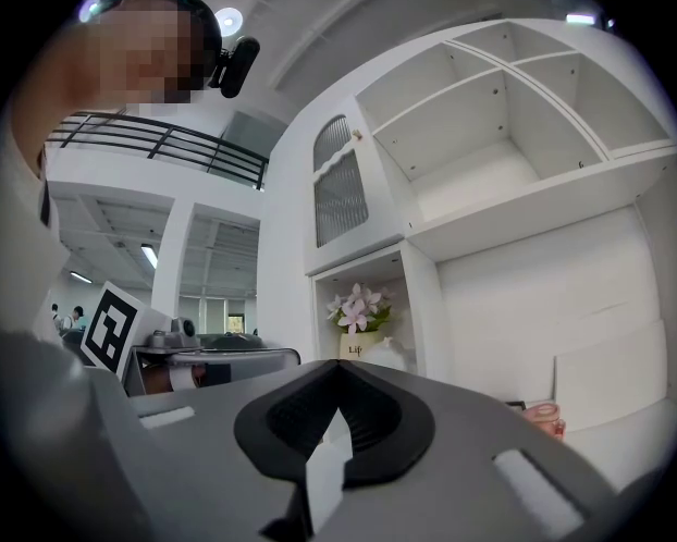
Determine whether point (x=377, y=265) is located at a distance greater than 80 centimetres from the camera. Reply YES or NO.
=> NO
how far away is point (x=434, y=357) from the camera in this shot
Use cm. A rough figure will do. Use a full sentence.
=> The depth of point (x=434, y=357) is 25 centimetres.
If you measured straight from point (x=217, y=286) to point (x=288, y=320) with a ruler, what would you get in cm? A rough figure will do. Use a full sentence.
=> The 3D distance between point (x=217, y=286) and point (x=288, y=320) comes to 489 centimetres.
